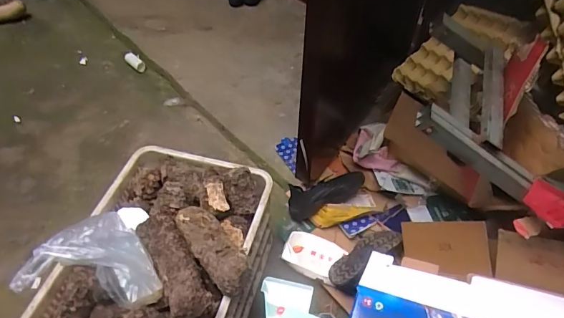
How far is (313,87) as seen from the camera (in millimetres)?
1209

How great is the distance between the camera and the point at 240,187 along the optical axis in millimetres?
1038

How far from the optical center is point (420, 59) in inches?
45.40

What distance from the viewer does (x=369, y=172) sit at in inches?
50.96

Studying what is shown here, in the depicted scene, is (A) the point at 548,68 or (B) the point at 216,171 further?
(B) the point at 216,171

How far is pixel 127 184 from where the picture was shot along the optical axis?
109.4cm

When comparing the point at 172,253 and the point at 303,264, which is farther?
the point at 303,264

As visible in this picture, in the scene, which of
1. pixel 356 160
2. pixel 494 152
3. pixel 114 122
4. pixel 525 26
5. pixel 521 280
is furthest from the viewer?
pixel 114 122

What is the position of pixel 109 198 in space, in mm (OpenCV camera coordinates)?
(-457, 104, 1072)

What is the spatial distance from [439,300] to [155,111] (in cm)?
128.8

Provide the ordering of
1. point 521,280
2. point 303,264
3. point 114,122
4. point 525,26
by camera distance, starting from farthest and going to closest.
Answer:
point 114,122
point 303,264
point 525,26
point 521,280

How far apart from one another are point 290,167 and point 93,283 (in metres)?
0.768

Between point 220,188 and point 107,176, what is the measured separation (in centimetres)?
58.6

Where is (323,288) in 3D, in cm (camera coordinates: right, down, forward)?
(11.8, 36.5, 113.9)

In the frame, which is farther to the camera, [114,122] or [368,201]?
[114,122]

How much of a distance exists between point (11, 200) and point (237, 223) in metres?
0.908

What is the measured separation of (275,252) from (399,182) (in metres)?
0.443

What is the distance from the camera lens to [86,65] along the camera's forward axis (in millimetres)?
1899

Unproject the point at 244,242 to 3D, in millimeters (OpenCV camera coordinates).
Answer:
(-89, 197, 955)

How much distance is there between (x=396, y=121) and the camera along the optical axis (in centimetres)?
124.8

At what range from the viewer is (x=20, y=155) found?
1505 mm

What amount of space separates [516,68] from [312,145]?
682 mm

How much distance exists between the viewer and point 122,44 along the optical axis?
6.404 ft
